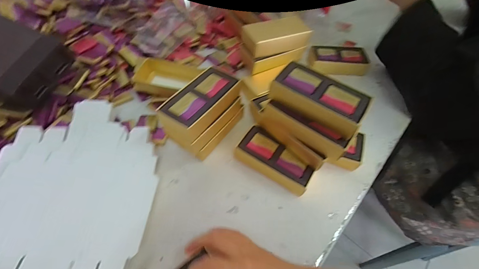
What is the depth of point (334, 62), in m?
0.475
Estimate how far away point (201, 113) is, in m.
0.306
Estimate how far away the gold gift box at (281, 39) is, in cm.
41.7
